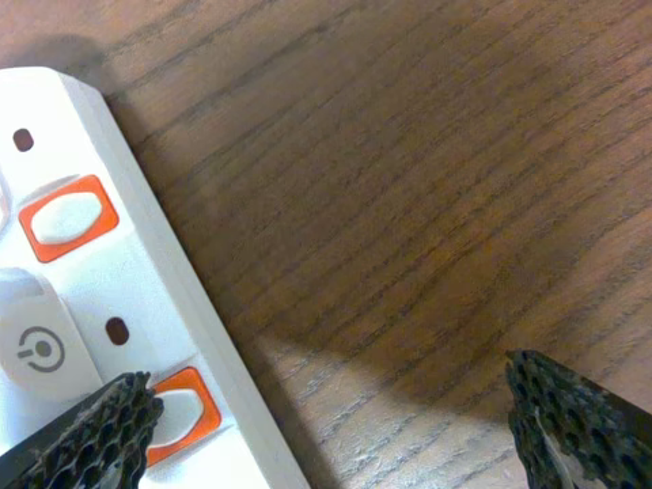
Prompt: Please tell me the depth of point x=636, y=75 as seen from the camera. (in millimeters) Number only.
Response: 99

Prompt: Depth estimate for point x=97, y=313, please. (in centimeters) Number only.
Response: 10.3

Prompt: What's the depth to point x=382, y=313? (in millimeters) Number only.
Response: 112

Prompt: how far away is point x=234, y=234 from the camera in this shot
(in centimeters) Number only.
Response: 12.1

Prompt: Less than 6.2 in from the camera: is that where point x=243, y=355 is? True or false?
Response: True

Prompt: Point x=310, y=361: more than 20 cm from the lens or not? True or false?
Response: False

